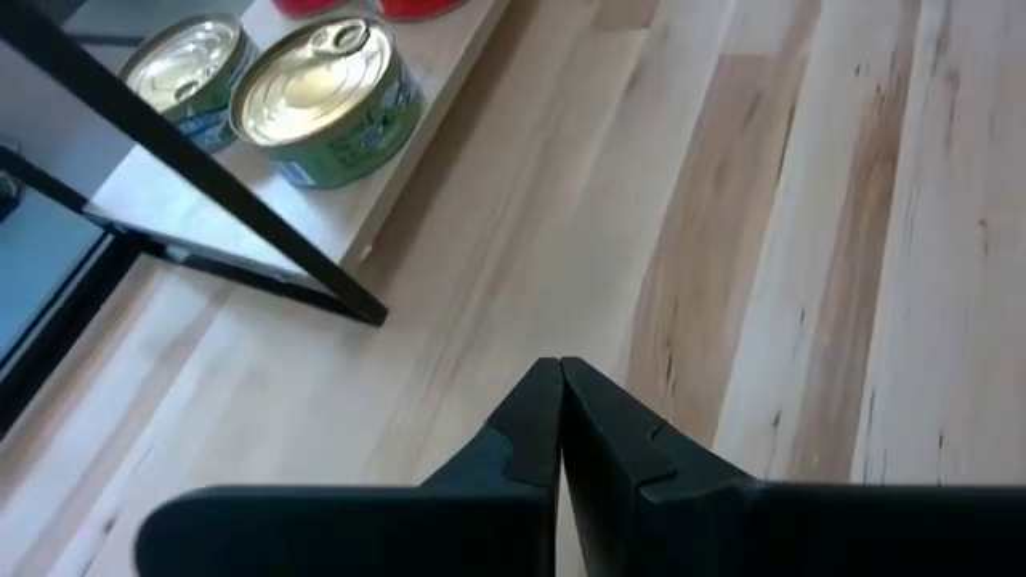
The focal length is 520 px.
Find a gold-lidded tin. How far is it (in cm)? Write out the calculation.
Position in the image: (326, 101)
Endpoints: (262, 150), (398, 55)
Size in the image = √((398 - 262)² + (150 - 55)²) = 166 px
Physical size ≈ 7.4 cm
Distance = focal length · physical size / size in the image = 520 · 7.4 / 166 = 23.2 cm
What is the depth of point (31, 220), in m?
0.349
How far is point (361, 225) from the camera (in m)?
0.232
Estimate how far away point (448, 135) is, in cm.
30.9
